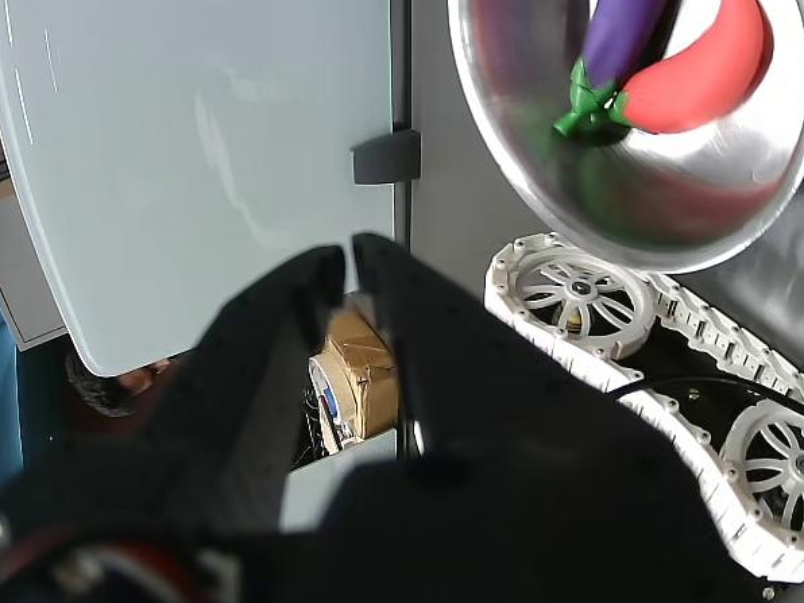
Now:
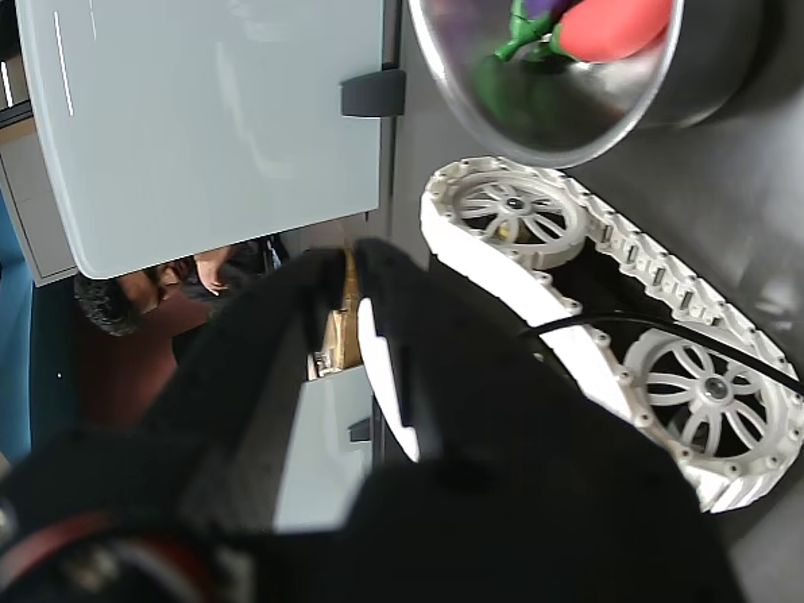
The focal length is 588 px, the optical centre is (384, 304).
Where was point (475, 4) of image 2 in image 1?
[528, 70]
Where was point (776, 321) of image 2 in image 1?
out of view
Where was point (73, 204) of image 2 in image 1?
[71, 300]
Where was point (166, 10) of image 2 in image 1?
[158, 78]
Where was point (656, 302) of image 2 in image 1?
[727, 376]
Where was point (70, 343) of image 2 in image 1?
[59, 407]
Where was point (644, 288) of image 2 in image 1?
[715, 362]
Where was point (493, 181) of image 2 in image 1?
[549, 260]
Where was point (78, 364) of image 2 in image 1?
[69, 428]
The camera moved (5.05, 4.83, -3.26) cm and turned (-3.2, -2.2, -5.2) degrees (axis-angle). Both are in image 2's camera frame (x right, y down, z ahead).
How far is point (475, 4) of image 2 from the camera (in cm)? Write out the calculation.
Same point in image 1: (528, 70)
Lens distortion: too large to triangulate
Estimated depth ≈ 33.2 cm
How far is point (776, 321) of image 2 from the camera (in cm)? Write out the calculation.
Same point in image 1: out of view, so can't triangulate
Estimated depth ≈ 25.8 cm
